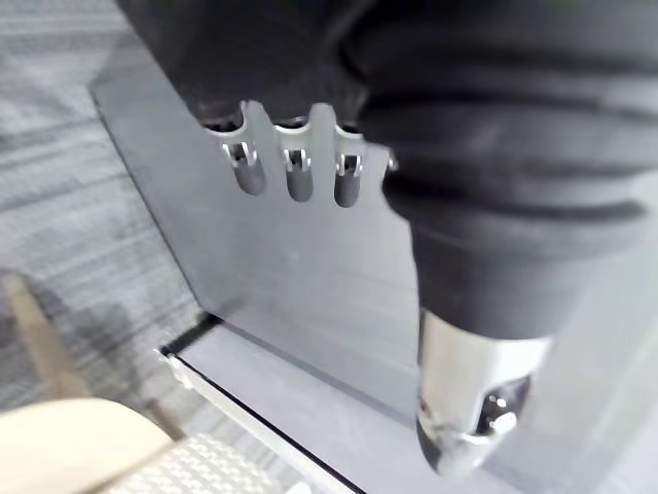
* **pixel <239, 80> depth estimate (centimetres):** 7
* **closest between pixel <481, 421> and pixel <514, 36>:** pixel <514, 36>
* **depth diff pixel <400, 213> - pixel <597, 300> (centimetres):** -12
